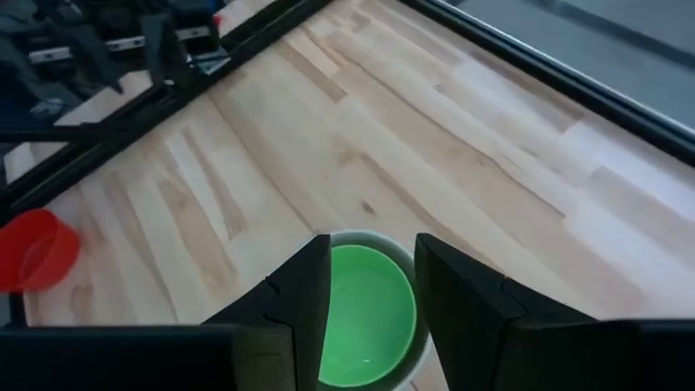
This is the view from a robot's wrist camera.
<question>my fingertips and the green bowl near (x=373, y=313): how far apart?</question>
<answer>about 0.269 metres</answer>
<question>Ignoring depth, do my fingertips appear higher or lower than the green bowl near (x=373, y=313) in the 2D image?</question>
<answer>higher</answer>
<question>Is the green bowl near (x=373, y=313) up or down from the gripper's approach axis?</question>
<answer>down</answer>
